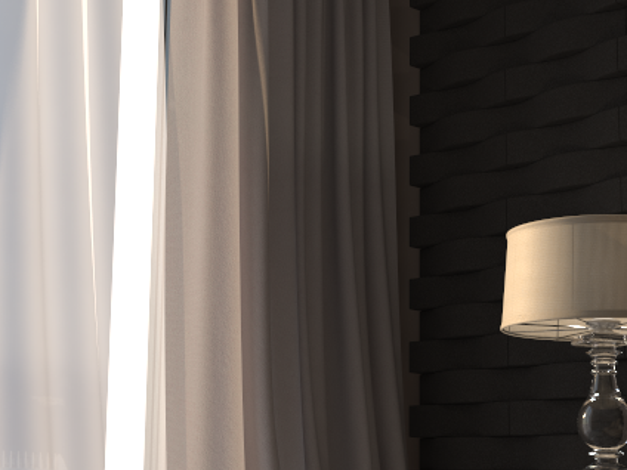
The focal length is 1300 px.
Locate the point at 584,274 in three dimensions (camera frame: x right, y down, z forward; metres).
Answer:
(0.58, 0.08, 2.79)

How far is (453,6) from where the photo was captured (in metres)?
4.12

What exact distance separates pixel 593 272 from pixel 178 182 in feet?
4.04

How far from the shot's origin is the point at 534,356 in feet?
12.2

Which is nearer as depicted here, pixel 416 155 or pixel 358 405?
pixel 358 405

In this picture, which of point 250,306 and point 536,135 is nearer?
point 250,306

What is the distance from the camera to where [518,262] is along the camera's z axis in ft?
9.58

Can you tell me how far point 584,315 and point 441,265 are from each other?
1.28 m

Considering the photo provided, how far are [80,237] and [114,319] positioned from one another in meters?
0.25

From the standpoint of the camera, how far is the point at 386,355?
402 cm

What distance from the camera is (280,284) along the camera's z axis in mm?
3736

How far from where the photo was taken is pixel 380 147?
4.24 meters

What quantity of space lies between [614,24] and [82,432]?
1.86 meters

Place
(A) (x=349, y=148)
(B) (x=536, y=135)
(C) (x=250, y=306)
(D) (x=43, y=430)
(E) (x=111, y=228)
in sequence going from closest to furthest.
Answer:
(D) (x=43, y=430) → (E) (x=111, y=228) → (C) (x=250, y=306) → (B) (x=536, y=135) → (A) (x=349, y=148)

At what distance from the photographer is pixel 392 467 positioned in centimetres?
393

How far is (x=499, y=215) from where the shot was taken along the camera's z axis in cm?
387

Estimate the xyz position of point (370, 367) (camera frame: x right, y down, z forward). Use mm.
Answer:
(177, 413, 4045)

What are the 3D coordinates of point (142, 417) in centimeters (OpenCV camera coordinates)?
(-44, 47, 336)

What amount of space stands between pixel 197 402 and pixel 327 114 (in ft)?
3.60

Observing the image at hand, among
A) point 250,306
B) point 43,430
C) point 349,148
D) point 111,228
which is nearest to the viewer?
point 43,430

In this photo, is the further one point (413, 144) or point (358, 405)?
point (413, 144)

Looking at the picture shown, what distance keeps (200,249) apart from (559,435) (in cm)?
112

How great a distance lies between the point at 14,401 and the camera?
3.06 meters
